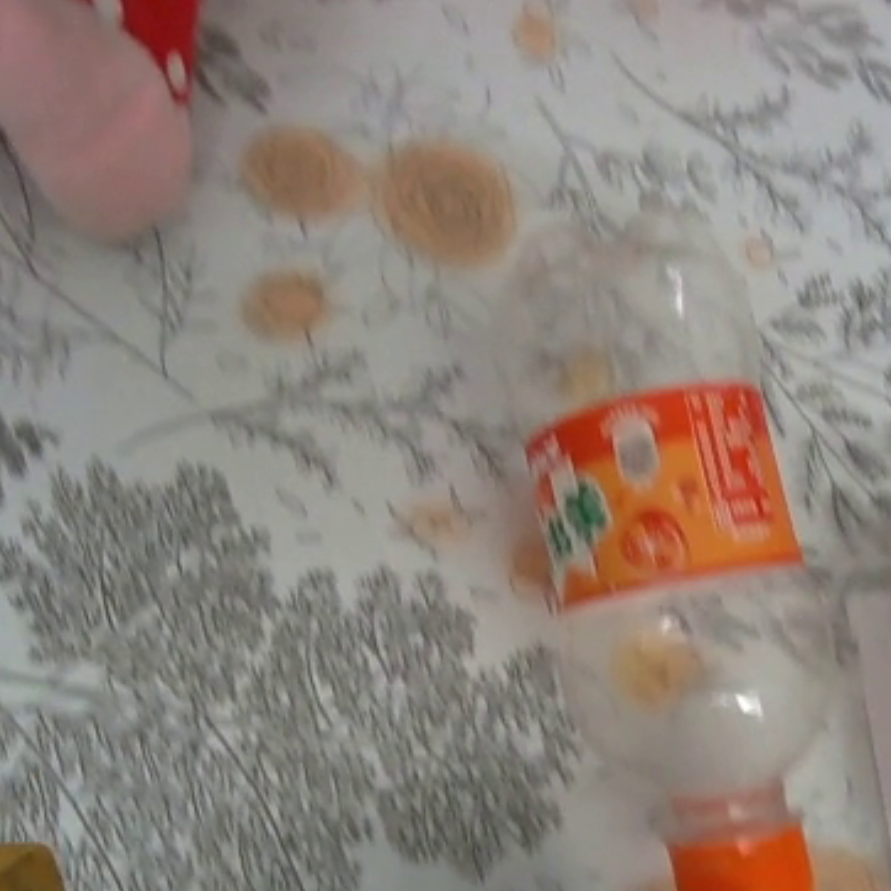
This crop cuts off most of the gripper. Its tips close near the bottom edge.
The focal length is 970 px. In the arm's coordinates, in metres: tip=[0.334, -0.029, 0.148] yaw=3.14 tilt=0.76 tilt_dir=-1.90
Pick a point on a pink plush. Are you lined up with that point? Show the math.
Pink plush: pixel (11, 84)
Where the gripper would land if lowered vertically: (360, 834)
Offset right in the image ≈ -0.081 m
Offset up in the image ≈ 0.148 m
Image right, in the arm's axes = (cos(yaw), sin(yaw)) = (cos(3.14), sin(3.14)) = (-1.000, 0.002)
Image up, in the arm's axes = (-sin(yaw), cos(yaw)) = (-0.002, -1.000)
Move = offset right * image right + offset up * image up = -0.081 * (-1.000, 0.002) + 0.148 * (-0.002, -1.000) = (0.081, -0.148) m
Goal = tip + move = (0.334, -0.029) + (0.081, -0.148) = (0.415, -0.177) m
Length of the move = sqrt(0.081^2 + (-0.148)^2) = 0.169 m
Lined up (within 0.02 m)? 0.169 >= 0.02, so no
